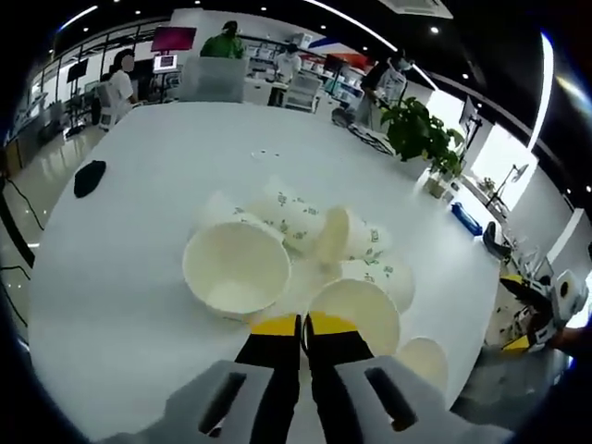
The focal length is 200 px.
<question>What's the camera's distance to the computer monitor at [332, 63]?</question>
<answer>290.0 centimeters.</answer>
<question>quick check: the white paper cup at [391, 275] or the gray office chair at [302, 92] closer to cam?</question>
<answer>The white paper cup.</answer>
